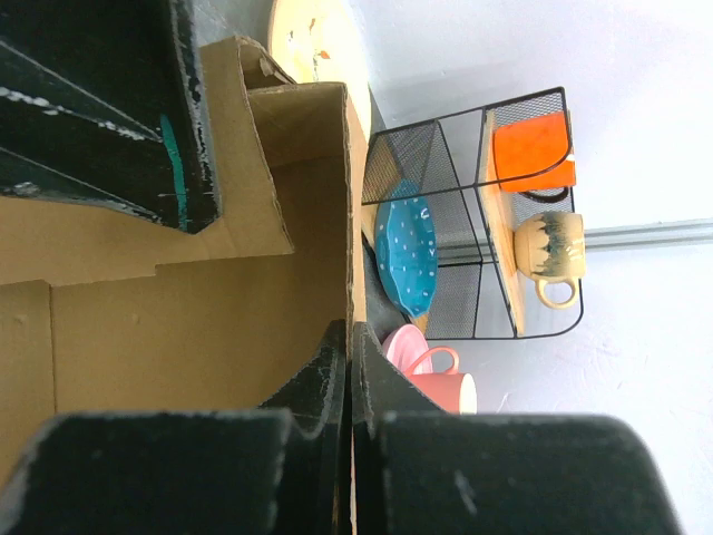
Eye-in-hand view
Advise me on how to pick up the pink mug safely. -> Grip it gently by the handle
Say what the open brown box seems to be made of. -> It seems to be made of corrugated cardboard.
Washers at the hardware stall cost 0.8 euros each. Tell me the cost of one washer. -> 0.8 euros
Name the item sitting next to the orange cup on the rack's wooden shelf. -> A tan mug with a dark drip pattern
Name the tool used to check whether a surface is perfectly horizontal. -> A spirit level
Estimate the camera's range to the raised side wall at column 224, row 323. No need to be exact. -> about 0.19 m
